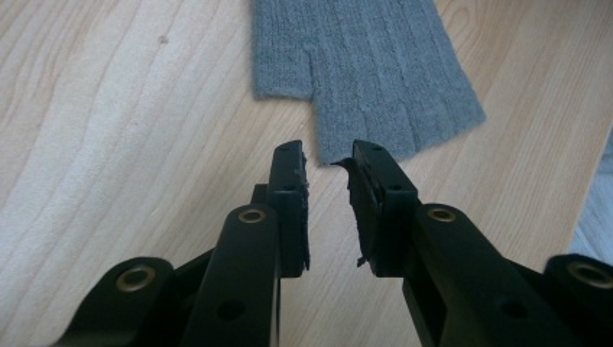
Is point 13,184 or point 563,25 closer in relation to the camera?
point 13,184

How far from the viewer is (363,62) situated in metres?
0.154

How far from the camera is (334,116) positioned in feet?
0.484

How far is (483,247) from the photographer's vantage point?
6.5 centimetres

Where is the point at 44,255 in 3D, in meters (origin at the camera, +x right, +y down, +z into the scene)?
(-0.102, 0.032, 0.121)

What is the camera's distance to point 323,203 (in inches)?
5.75

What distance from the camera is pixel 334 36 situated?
15.2cm

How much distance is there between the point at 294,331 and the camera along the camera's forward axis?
136 mm

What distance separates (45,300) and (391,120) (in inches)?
6.42

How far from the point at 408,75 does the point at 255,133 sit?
8.2 cm

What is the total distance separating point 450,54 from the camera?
0.167m

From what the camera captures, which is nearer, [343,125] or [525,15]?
[343,125]

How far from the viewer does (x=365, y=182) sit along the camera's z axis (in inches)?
3.72

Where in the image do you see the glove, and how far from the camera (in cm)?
(369, 65), 15.4 cm

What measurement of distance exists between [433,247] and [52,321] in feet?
0.461

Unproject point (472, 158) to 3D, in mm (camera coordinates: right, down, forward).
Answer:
(88, -8, 167)

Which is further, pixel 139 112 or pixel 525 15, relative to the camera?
pixel 525 15

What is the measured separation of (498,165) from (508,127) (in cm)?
2.3
